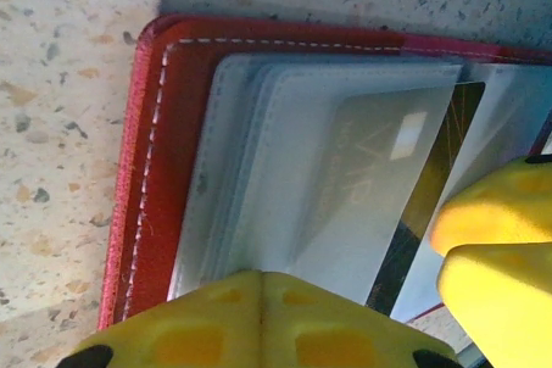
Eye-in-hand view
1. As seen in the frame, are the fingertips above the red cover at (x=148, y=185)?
No
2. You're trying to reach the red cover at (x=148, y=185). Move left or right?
Left
